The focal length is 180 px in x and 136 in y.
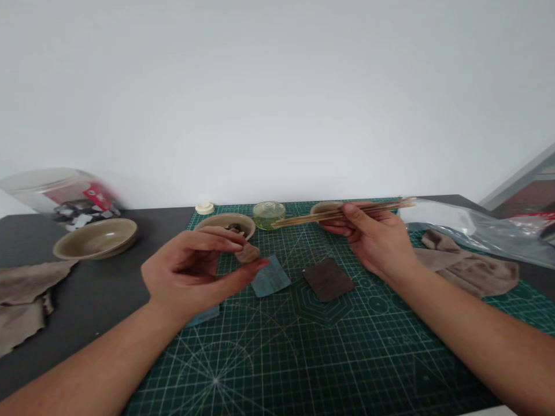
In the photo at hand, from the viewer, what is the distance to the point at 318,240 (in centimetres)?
36.7

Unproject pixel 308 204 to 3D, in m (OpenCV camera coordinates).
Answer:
(0.084, -0.012, 0.480)

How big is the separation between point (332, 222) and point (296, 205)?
24.0 cm

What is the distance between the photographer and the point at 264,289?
27.8cm

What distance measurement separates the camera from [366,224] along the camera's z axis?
0.215 metres

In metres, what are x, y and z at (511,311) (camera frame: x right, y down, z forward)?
(0.336, 0.197, 0.243)

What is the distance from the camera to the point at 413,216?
0.387 metres

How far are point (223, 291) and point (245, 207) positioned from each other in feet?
1.114

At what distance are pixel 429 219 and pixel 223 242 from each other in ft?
1.391

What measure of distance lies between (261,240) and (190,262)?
0.218m

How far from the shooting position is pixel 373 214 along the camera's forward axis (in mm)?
236

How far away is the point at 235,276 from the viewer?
0.150m

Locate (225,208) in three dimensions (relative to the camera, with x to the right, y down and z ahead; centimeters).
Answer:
(-13.2, 0.1, 46.9)

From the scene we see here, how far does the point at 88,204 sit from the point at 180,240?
439mm

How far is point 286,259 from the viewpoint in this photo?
328 millimetres

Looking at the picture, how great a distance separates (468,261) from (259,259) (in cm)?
39.0

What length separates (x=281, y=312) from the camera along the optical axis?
0.251m

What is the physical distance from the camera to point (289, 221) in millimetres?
240
